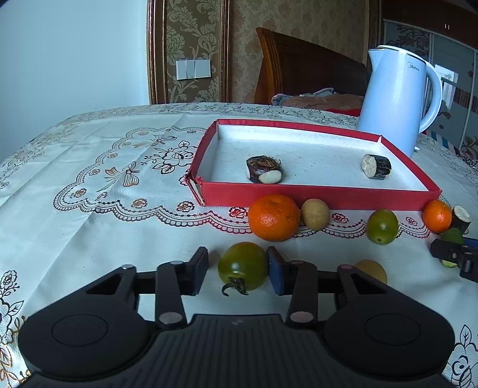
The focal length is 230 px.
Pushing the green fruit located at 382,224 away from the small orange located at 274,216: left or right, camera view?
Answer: right
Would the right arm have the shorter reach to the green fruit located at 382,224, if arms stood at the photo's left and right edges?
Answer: yes
